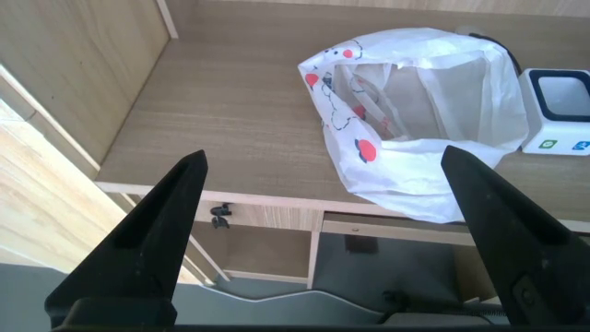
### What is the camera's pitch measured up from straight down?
34°

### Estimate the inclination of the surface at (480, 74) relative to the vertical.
36°

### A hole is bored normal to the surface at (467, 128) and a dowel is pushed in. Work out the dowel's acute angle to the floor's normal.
13°

